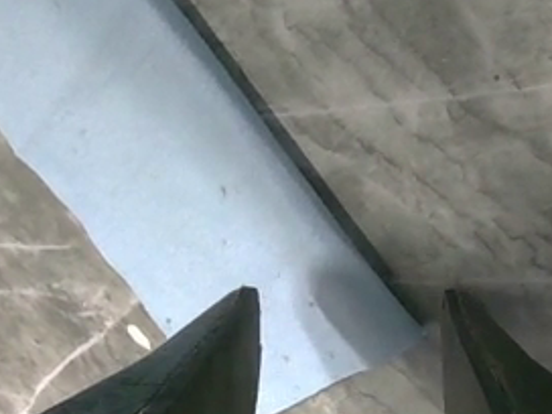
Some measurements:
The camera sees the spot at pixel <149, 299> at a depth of 199 mm.
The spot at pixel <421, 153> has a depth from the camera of 138 mm.
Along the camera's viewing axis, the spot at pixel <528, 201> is 130 mm out.
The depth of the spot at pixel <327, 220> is 156 mm.
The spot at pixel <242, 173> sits 163 mm from the camera.
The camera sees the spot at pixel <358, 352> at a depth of 167 mm.
